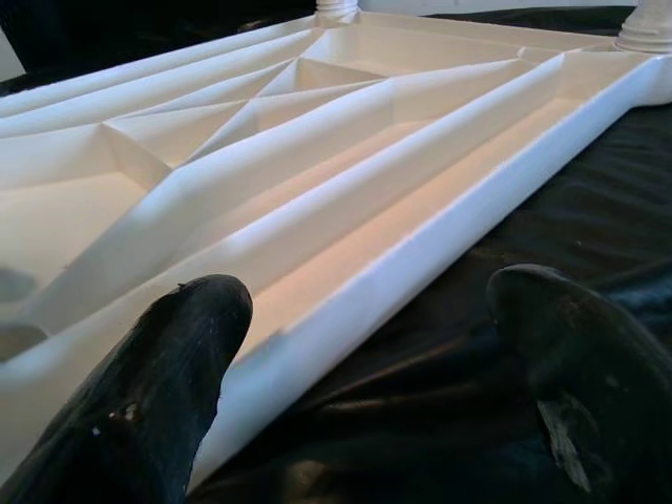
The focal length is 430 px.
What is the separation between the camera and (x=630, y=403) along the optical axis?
2.41 inches

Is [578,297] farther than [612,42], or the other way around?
[612,42]

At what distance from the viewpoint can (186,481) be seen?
73 millimetres

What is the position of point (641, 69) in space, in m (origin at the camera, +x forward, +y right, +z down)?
(0.249, 0.180, -0.105)

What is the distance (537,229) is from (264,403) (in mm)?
141

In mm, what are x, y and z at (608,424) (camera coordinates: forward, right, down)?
(65, 42, 28)

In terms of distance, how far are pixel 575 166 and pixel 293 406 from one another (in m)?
0.187

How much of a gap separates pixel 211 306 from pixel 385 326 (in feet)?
0.266

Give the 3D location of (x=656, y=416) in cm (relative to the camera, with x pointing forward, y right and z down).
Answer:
(5.8, 4.4, 2.3)

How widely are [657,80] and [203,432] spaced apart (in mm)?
318

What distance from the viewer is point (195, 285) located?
3.45 inches

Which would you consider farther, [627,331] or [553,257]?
[553,257]

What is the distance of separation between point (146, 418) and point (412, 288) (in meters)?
0.113

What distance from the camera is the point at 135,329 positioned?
7.0cm

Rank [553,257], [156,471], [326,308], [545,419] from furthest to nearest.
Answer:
1. [553,257]
2. [326,308]
3. [545,419]
4. [156,471]

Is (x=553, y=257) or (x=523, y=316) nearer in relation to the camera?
(x=523, y=316)

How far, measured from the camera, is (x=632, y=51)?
255 mm

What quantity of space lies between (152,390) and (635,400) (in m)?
0.070

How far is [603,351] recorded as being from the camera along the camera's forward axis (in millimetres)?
68

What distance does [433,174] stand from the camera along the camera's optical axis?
0.685ft

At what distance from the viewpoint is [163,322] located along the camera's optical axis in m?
0.070

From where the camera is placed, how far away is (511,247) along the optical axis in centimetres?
18.1

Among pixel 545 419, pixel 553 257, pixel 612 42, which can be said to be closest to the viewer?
pixel 545 419
